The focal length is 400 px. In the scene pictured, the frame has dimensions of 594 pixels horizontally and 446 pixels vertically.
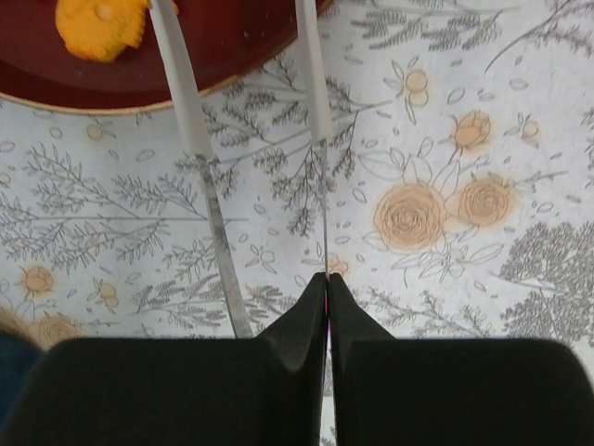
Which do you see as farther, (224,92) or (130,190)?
(130,190)

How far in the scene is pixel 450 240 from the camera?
0.716ft

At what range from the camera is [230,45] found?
20.0cm

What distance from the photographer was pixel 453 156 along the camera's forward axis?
0.204 m

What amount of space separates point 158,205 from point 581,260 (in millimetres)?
244

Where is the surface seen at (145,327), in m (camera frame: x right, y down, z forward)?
(-0.097, 0.067, 0.266)

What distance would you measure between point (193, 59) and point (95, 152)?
79 mm

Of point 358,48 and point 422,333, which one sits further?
point 422,333

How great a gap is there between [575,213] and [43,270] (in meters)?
0.317

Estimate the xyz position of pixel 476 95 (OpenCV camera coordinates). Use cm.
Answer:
(9.0, -6.4, 19.3)

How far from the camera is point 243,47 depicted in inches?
7.84

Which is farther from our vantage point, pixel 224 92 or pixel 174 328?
pixel 174 328

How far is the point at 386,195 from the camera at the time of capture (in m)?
0.215

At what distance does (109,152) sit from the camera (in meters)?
0.231

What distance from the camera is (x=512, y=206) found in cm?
20.7

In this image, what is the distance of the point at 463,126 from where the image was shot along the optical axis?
19.8 cm

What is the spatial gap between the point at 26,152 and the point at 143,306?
0.110 m

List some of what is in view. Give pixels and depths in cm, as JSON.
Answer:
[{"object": "red plate", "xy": [32, 56], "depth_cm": 21.2}]
